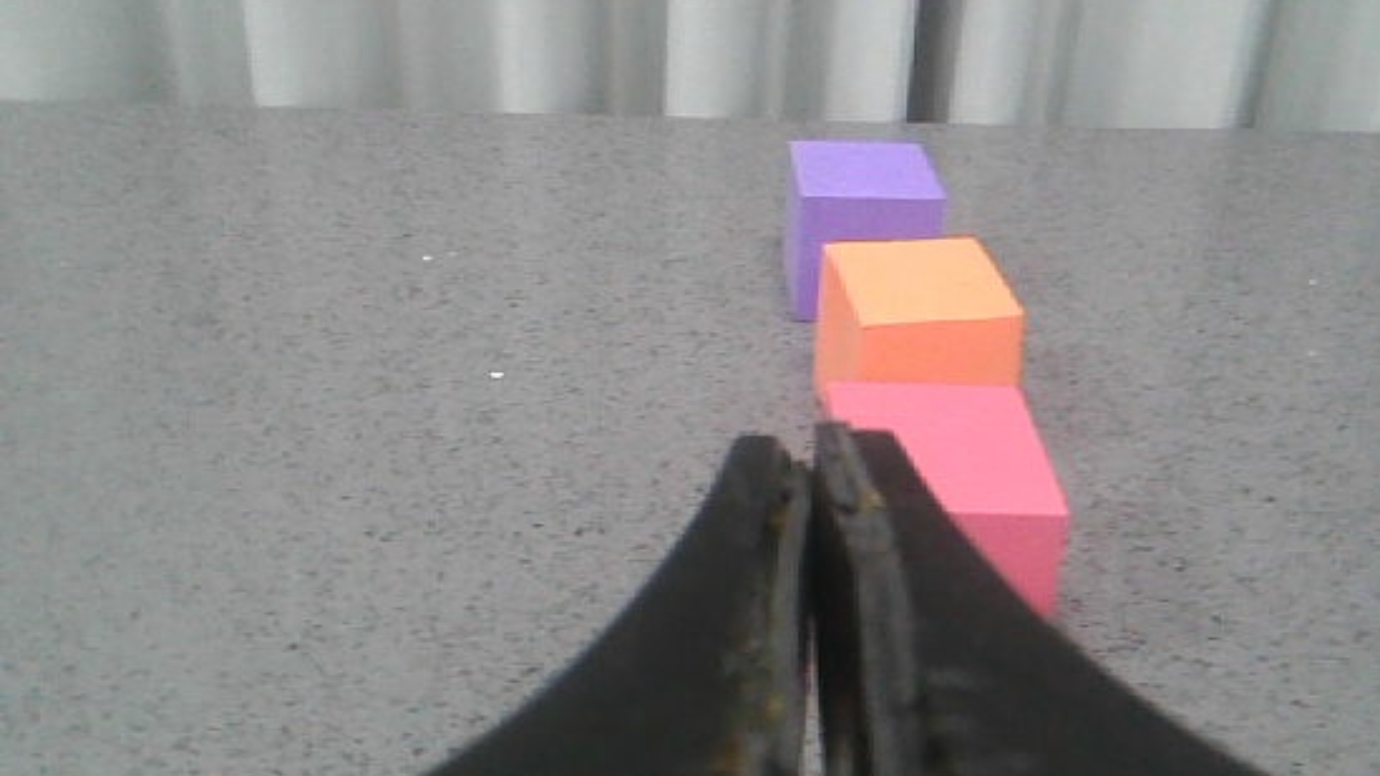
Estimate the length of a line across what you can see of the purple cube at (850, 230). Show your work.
Real size ≈ 6.5 cm
Edges: (786, 230), (943, 230)
Size in the image = 943 - 786 = 157 px
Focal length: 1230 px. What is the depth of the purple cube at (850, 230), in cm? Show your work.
Depth = focal length * real size / size in the image = 1230 * 6.5 / 157 = 50.9 cm
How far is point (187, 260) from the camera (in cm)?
53.3
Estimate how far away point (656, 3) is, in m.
0.709
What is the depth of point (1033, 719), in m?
0.070
